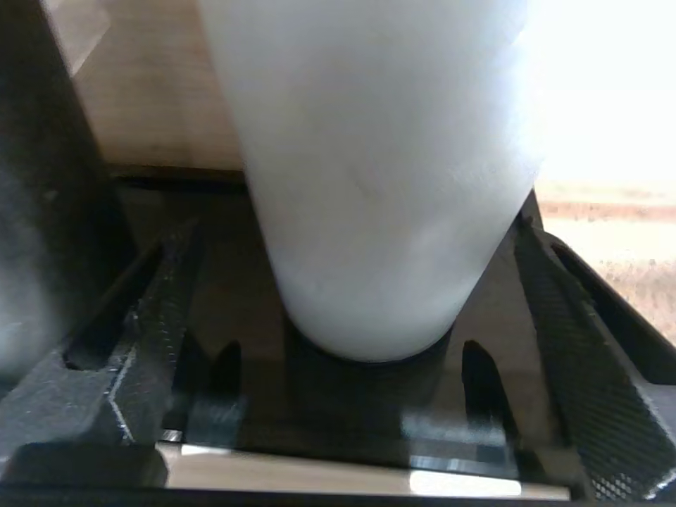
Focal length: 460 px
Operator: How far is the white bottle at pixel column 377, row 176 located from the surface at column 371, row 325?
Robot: 53 millimeters
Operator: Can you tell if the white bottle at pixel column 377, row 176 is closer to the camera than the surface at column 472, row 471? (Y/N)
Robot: Y
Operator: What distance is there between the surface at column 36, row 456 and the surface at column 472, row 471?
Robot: 101 millimeters
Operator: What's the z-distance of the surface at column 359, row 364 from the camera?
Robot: 139 millimeters
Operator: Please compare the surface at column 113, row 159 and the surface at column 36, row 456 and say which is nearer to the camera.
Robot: the surface at column 36, row 456
